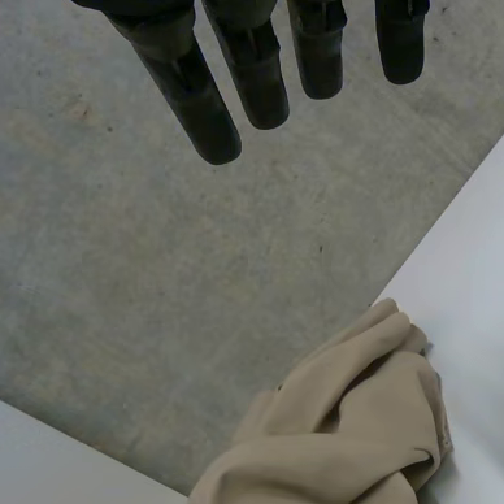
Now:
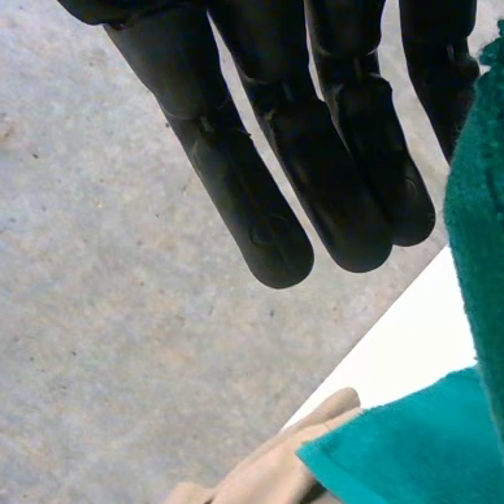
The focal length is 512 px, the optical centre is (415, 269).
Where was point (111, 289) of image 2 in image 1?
[184, 237]
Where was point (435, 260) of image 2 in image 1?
[462, 189]
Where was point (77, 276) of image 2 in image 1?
[156, 228]
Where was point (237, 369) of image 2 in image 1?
[296, 299]
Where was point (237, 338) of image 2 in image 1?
[293, 272]
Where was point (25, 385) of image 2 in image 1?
[128, 321]
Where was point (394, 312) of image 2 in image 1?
[428, 239]
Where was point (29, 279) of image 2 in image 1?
[119, 234]
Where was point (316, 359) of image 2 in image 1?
[362, 286]
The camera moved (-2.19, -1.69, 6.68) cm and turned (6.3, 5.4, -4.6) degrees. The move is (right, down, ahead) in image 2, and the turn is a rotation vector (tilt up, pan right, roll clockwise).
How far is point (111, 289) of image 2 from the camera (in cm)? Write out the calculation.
Same point in image 1: (184, 237)
Lens distortion: small
Corrected for the turn = (184, 237) rotated by (-6.3, -5.4, 4.6) degrees = (125, 272)
Shift in y = 272 − 289 = -17 px
Pixels from centre = 272 − 269 = 3 px
Depth = (focal length × move down − pixels from centre × move ahead) / shift = (512 × (-1.69) − 3 × 6.68) / (-17) = (-865.28 − 20.04) / (-17) = -885.32 / (-17) = 52.1 cm
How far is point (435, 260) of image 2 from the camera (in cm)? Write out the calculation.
Same point in image 1: (462, 189)
Lens distortion: small
Corrected for the turn = (462, 189) rotated by (-6.3, -5.4, 4.6) degrees = (417, 248)
Shift in x = 417 − 435 = -18 px
Pixels from centre = 417 − 415 = 2 px
Depth = (focal length × move right − pixels from centre × move ahead) / shift = (512 × (-2.19) − 2 × 6.68) / (-18) = (-1121.28 − 13.36) / (-18) = -1134.64 / (-18) = 63.0 cm
